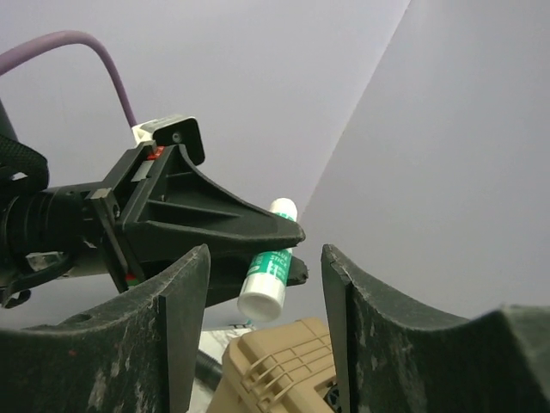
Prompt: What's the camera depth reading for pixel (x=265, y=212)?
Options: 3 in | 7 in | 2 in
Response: 7 in

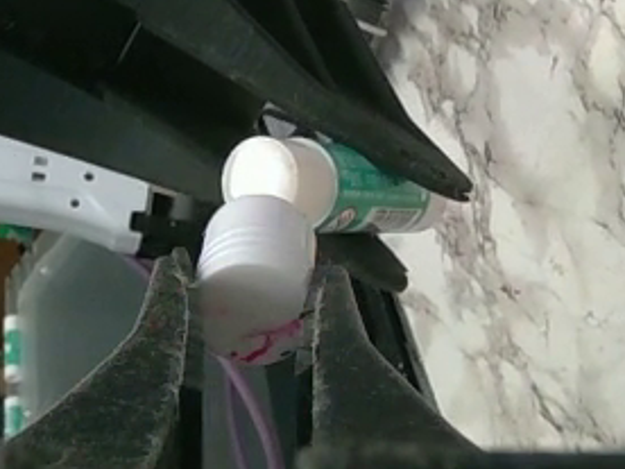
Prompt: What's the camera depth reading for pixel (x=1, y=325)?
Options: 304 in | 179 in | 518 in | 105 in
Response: 105 in

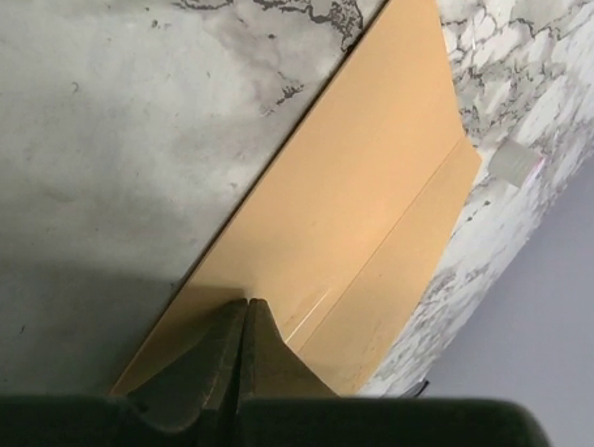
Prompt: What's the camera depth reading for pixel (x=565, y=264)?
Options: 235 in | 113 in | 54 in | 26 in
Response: 26 in

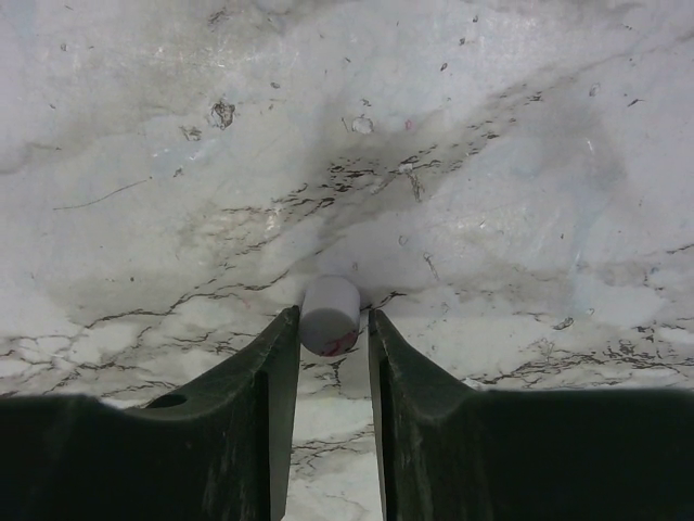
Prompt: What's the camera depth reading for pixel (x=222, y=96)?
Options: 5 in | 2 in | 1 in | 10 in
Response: 5 in

